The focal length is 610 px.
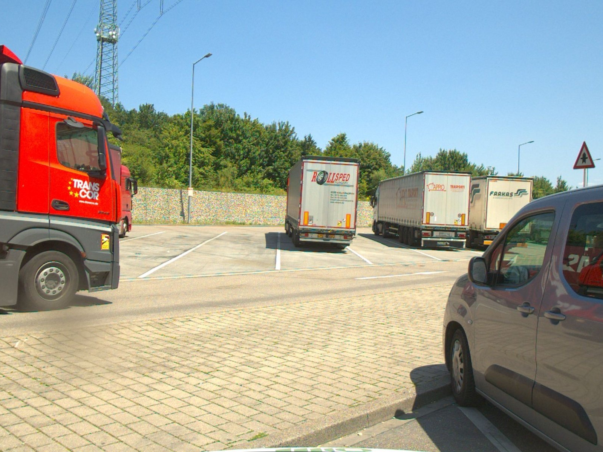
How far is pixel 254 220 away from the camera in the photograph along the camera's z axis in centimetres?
5348

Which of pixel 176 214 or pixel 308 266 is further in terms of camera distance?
pixel 176 214

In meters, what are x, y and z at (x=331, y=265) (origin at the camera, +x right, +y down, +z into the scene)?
(1.05, 1.30, 21.16)

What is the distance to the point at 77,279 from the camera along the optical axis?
9.97m

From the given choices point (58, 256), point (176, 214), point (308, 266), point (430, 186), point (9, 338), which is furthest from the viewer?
point (176, 214)

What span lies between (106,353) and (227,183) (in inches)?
1913

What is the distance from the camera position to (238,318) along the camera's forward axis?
27.5 ft

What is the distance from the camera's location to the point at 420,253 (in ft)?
94.7

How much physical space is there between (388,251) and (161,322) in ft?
73.2

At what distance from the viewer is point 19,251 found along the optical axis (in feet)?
33.5

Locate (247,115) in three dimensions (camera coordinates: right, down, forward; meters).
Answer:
(-5.35, -10.40, 59.63)

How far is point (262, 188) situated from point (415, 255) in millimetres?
32091

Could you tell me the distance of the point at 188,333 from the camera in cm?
730

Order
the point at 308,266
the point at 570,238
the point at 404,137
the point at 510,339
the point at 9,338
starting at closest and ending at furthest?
the point at 570,238 → the point at 510,339 → the point at 9,338 → the point at 308,266 → the point at 404,137

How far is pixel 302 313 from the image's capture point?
9.02 m

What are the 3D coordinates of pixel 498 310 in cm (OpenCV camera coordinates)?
(147, 60, 458)

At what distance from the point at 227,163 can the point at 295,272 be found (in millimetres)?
37394

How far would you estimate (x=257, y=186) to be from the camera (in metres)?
58.1

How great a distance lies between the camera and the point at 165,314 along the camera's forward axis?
927cm

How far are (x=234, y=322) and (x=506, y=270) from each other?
432 cm

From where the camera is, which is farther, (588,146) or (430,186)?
(430,186)

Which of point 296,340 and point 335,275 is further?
point 335,275

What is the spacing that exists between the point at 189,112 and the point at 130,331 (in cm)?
5071
